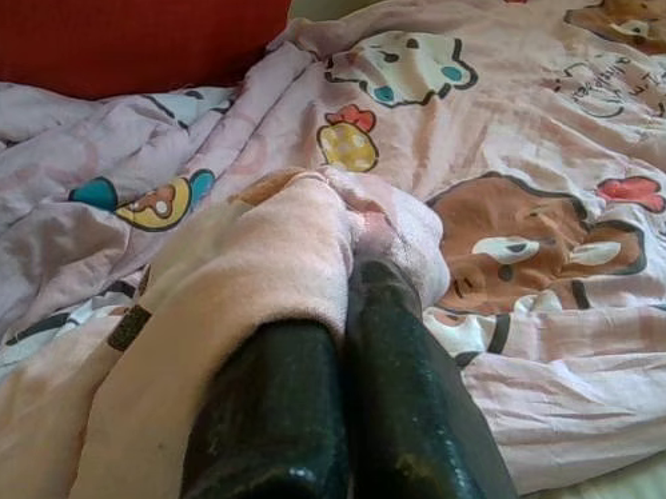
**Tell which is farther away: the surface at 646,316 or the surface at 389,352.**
Comparing the surface at 389,352 and the surface at 646,316, the more distant object is the surface at 646,316.

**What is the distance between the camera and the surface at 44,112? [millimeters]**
The picture puts the surface at 44,112 at a depth of 458 millimeters.

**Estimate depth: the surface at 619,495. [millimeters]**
From the viewpoint of this photo, the surface at 619,495 is 361 millimeters away.

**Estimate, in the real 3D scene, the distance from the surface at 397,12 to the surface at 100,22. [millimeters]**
A straight line from the surface at 397,12 to the surface at 100,22 would be 447 millimeters long.

